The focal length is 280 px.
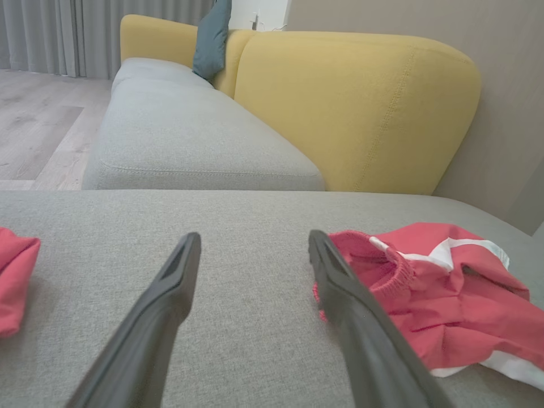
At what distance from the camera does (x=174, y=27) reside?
2.325m

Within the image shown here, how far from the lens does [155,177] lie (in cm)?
53.1

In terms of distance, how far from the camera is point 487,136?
2.386 feet

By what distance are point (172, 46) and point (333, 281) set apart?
9.189 ft

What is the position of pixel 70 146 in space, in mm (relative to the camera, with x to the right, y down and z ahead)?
(-994, -287, 1299)

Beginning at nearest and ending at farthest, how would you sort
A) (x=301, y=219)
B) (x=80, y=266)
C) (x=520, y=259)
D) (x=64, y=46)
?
(x=80, y=266) → (x=301, y=219) → (x=520, y=259) → (x=64, y=46)

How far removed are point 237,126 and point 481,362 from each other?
74.1 centimetres

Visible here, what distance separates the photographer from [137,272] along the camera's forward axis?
0.764 feet

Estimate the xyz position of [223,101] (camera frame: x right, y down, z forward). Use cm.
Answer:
(-20.6, -43.3, 118.0)

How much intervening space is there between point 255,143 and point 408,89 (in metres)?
0.358

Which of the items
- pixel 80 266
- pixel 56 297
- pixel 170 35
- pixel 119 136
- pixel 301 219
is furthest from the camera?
pixel 170 35

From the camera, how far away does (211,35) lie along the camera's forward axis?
1.651 meters

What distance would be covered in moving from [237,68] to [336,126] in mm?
990

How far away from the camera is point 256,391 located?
0.174 metres

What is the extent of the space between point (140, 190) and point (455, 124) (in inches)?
28.64

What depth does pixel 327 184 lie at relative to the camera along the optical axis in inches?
30.81

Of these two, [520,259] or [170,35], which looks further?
[170,35]

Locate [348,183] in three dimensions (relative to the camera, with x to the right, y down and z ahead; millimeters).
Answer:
(195, -51, 730)

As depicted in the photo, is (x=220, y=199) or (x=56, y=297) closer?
(x=56, y=297)

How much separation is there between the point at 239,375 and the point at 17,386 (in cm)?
13.4

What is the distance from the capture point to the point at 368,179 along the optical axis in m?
0.705

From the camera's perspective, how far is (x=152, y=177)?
528mm
